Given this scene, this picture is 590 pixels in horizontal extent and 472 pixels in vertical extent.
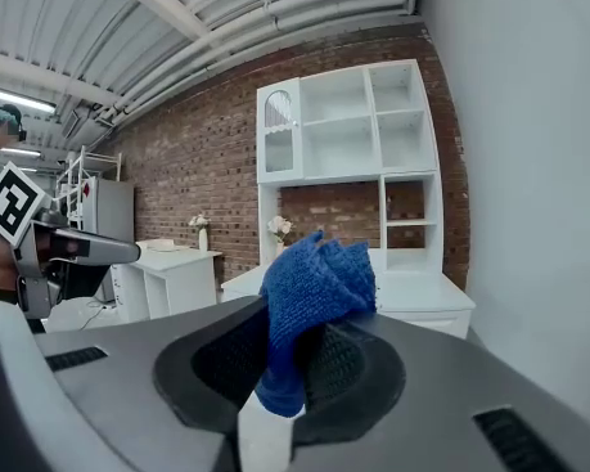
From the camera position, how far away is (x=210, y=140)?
5.443 ft

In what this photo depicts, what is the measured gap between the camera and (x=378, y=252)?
1.187 metres

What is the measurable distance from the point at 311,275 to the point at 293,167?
106.4cm

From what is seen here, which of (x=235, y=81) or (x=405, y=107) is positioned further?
(x=235, y=81)

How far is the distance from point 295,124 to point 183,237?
1.635 m

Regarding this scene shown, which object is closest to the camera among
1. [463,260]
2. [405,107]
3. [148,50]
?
[405,107]

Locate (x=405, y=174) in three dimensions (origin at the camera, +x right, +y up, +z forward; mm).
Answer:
(564, 296, 886)

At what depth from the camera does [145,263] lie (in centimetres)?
123.8

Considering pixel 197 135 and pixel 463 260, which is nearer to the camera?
pixel 463 260

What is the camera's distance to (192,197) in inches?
71.10

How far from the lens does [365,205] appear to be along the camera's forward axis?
50.04 inches

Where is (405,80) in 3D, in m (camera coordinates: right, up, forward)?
(0.721, 0.947, 0.907)

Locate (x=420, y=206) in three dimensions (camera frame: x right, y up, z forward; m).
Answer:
(0.818, 0.169, 1.145)

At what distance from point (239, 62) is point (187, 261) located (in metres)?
1.940

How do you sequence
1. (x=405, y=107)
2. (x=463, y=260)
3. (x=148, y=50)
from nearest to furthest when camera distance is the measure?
(x=405, y=107) → (x=463, y=260) → (x=148, y=50)

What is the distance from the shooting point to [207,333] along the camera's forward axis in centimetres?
6.8

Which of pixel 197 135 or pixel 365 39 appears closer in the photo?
pixel 365 39

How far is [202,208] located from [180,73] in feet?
4.870

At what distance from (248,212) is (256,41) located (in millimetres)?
1585

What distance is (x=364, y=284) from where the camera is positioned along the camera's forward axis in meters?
0.093

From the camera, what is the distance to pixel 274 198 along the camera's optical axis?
136.0 centimetres

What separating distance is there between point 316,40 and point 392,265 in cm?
186.9

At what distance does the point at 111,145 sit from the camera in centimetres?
247.4
